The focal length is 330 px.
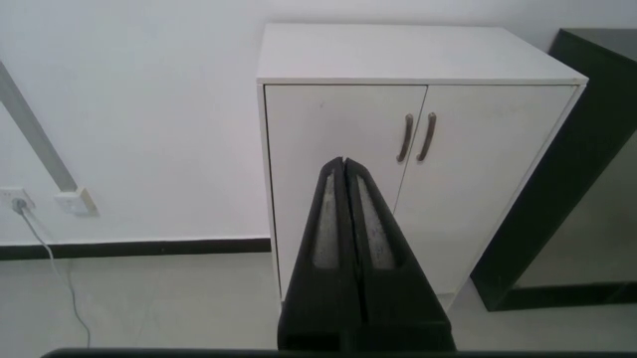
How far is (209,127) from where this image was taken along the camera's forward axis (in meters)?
0.830

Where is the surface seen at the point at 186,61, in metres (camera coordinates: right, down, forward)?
(-0.287, -0.266, 0.720)

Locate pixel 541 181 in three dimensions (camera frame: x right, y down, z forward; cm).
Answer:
(53.6, -0.4, 78.9)

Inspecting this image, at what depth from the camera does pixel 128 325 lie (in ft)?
3.219

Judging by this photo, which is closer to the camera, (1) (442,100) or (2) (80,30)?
(1) (442,100)

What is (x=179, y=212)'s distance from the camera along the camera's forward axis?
3.359 feet

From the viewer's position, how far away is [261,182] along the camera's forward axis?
963 millimetres

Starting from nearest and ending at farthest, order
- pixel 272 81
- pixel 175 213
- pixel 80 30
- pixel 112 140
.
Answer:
pixel 272 81 < pixel 80 30 < pixel 112 140 < pixel 175 213

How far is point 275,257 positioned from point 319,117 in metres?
0.359

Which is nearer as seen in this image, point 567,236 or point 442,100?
point 442,100

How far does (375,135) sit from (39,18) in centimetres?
69.4

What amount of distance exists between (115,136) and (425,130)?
74.4 cm

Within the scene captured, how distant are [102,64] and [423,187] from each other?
724 mm

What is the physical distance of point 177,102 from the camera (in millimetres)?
782

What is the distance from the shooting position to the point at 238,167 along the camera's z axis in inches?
36.25

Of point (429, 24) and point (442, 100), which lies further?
point (429, 24)

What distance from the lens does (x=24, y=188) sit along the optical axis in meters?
0.922

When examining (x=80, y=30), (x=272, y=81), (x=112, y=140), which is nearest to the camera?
(x=272, y=81)

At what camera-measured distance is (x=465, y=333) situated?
39.84 inches

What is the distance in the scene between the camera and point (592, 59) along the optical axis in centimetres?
65.6

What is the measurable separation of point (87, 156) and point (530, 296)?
1.347 meters

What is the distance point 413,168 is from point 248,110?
427 millimetres

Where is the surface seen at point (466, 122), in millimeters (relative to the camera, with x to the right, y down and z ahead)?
(245, -100, 545)
